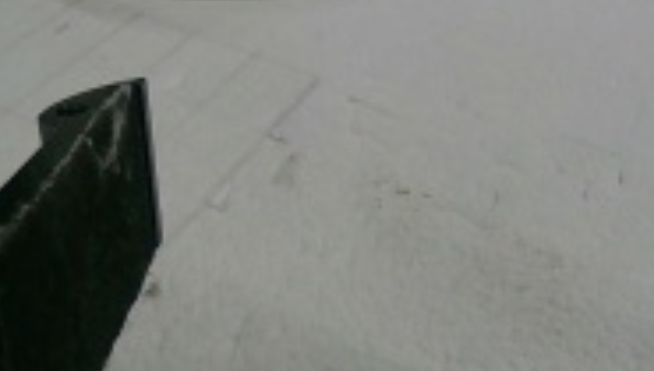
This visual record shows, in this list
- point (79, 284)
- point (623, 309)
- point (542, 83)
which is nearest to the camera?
point (79, 284)

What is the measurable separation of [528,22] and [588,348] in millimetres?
102

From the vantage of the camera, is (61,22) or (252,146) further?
(61,22)

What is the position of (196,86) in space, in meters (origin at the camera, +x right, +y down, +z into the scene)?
(-0.032, -0.025, 0.190)

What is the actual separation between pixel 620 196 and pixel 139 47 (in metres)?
0.125

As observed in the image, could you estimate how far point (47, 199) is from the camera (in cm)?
7.1

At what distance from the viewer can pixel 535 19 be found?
0.690 ft

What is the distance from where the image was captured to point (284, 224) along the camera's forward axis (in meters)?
0.160

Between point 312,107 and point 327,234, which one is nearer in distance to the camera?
point 327,234

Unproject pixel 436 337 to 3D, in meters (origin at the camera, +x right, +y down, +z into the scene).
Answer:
(0.020, 0.027, 0.142)

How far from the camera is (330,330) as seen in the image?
143mm

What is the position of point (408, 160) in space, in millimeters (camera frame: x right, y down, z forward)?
(18, -6, 173)

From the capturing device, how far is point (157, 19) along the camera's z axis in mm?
210

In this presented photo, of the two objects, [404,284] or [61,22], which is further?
[61,22]

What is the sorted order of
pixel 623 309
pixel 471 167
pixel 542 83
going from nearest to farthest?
pixel 623 309 → pixel 471 167 → pixel 542 83

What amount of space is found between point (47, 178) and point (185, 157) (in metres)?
0.102

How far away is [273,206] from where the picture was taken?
16.4 centimetres

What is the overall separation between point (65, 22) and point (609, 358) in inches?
6.29

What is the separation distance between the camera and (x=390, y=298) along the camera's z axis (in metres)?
0.148

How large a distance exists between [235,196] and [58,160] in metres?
0.092

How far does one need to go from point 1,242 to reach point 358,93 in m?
0.133

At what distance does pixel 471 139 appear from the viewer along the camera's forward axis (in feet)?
0.582

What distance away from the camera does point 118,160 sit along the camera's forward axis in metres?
0.087
